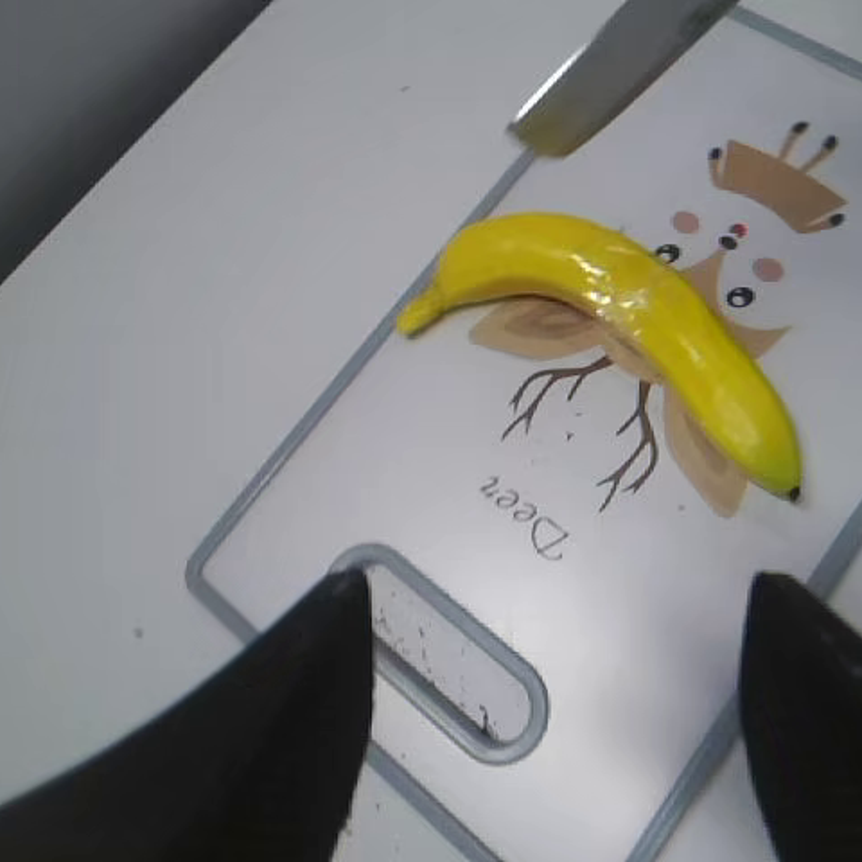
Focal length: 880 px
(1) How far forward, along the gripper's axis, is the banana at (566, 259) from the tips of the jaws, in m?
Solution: 0.25
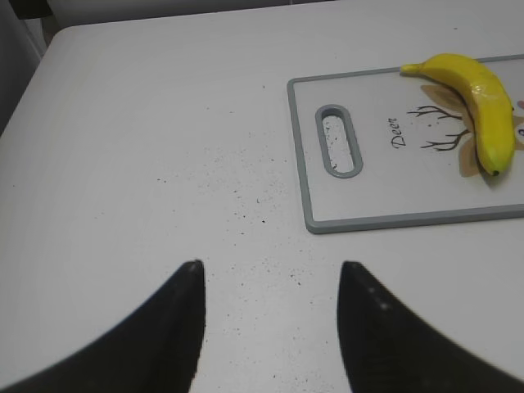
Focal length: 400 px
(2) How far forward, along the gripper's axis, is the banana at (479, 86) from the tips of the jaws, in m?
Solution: 0.33
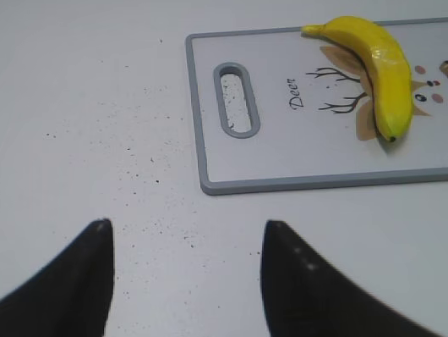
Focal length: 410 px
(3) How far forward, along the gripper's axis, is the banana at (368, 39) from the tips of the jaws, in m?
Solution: 0.36
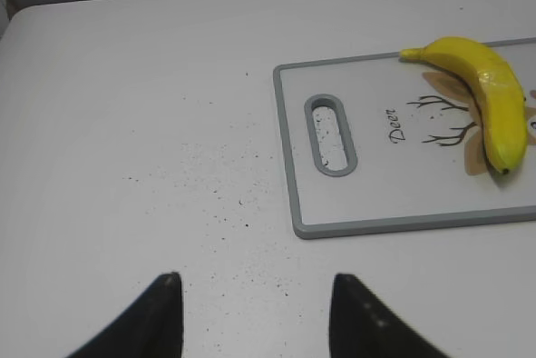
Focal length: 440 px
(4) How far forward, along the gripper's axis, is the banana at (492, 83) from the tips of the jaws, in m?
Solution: 0.32
